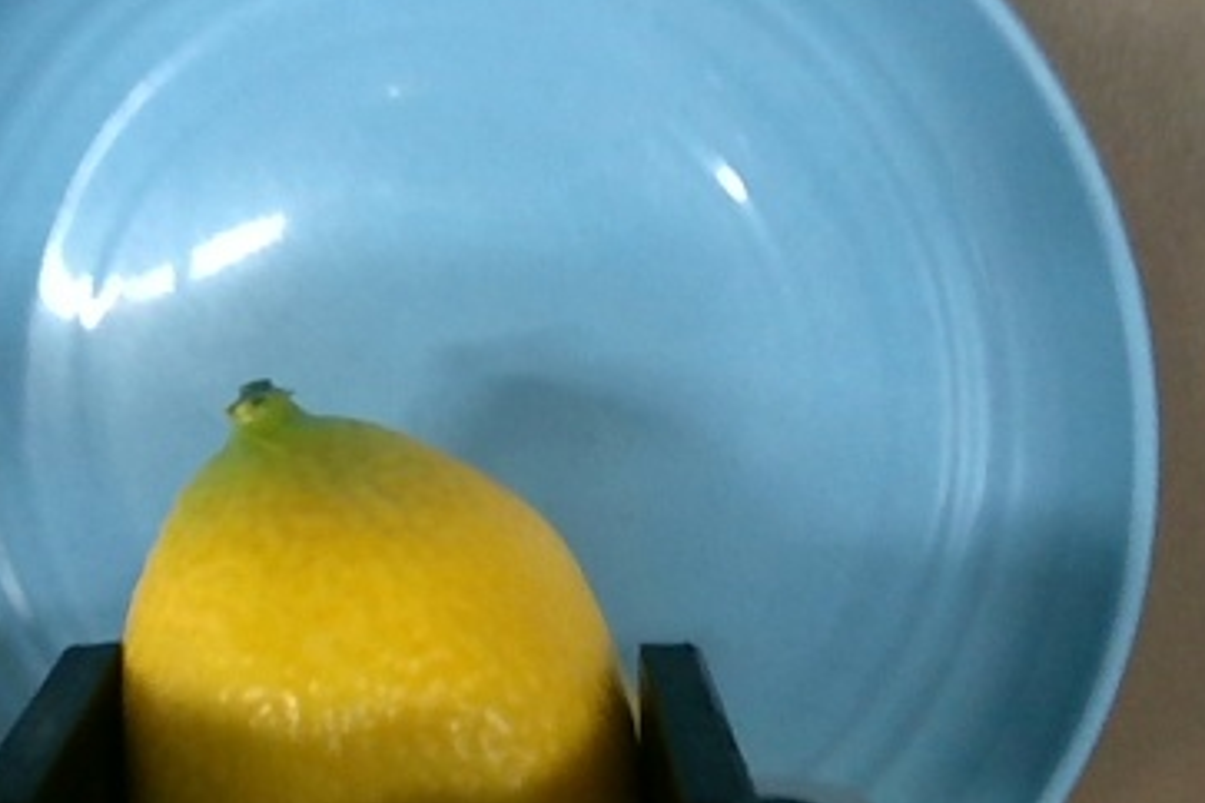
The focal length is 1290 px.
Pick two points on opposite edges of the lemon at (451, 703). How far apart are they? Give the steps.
True span: about 5.6 cm
Edges: (124, 703), (629, 703)
Span in the image = 629 - 124 = 505 px
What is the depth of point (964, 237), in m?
0.17
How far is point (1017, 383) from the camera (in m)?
0.17
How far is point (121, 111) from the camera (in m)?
0.20
